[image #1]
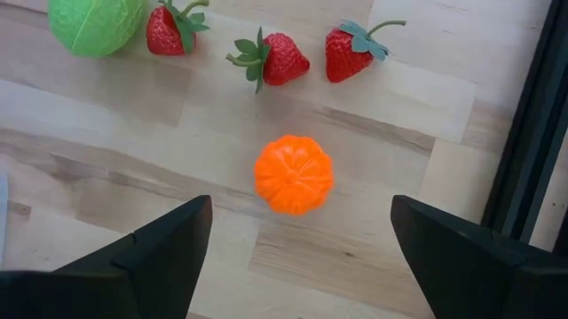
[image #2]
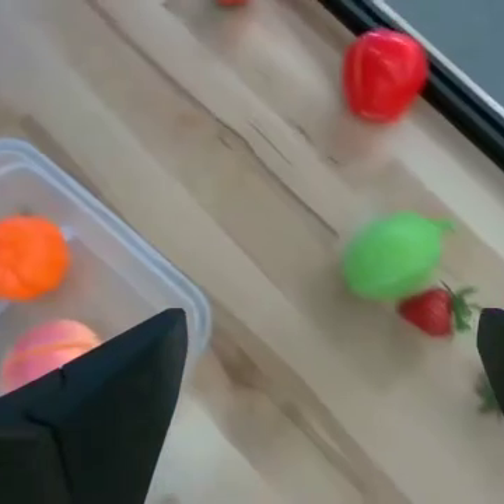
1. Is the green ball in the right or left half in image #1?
Left.
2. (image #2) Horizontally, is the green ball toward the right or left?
Right.
